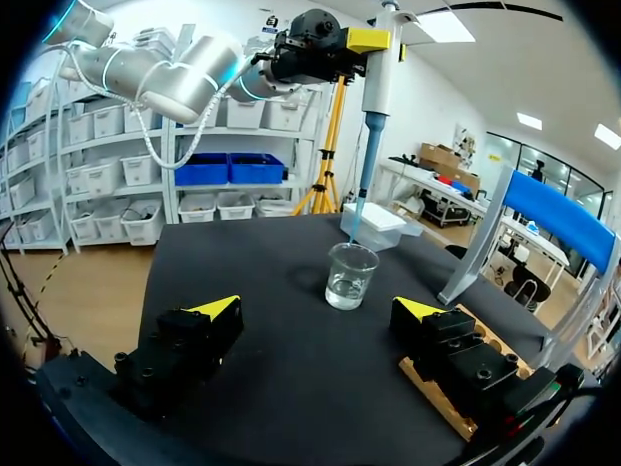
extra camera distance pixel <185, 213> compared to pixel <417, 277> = 1.03 meters
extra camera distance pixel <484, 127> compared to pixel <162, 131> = 2.48 meters
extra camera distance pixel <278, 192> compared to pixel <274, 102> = 0.91 meters
